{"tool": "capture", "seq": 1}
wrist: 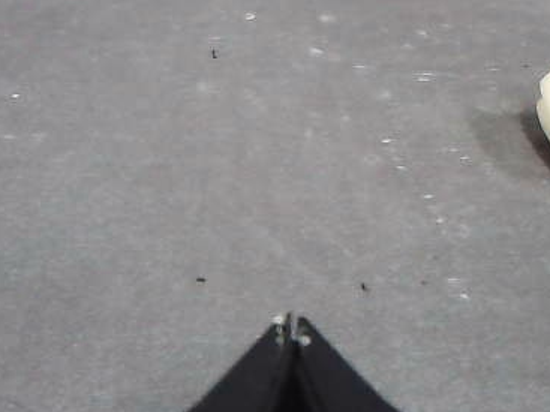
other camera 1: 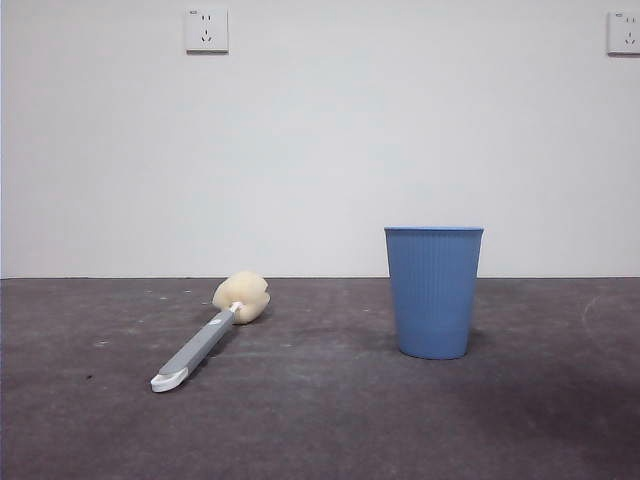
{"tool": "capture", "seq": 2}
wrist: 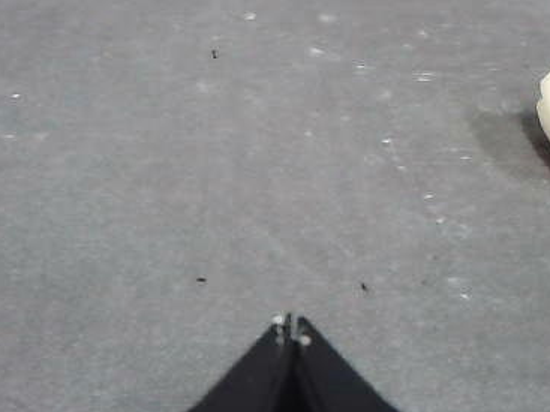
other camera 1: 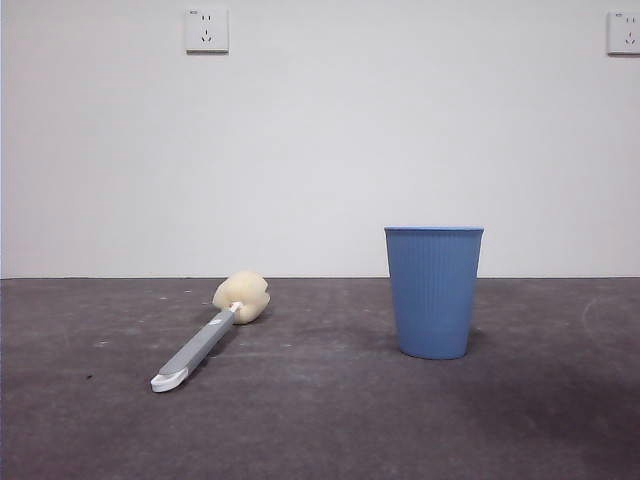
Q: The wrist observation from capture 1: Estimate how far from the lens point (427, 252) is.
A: 12.5 inches
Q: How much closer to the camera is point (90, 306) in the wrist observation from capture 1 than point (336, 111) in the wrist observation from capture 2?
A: 5.7 inches
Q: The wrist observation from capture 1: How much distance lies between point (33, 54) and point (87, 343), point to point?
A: 10.7 inches
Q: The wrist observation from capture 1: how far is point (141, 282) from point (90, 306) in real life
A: 0.9 inches
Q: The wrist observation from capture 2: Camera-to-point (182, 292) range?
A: 11.4 inches
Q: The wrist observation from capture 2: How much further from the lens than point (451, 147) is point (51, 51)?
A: 3.0 inches
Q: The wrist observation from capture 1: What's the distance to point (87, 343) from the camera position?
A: 10.4 inches
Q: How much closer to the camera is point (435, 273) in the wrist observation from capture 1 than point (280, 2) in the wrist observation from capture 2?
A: 10.6 inches
